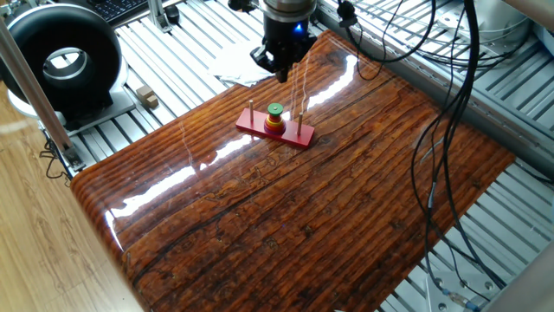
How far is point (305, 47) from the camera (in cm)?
71.6
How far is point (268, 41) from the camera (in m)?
0.658
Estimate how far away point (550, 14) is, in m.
0.345
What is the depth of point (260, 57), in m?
0.675
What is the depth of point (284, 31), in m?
0.626
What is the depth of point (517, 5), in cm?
37.3
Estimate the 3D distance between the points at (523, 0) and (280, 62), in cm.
40.7
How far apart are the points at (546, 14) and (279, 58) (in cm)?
41.8
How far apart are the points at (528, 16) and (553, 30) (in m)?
0.027
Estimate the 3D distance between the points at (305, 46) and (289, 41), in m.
0.079
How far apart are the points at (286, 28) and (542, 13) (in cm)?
35.3
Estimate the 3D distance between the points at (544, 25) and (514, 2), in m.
0.034
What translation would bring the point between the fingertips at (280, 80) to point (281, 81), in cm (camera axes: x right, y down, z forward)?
0.3, 0.4, -1.3
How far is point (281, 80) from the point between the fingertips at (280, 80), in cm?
1.6
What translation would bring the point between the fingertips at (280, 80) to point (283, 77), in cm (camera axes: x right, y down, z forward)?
0.6, -0.2, -1.8
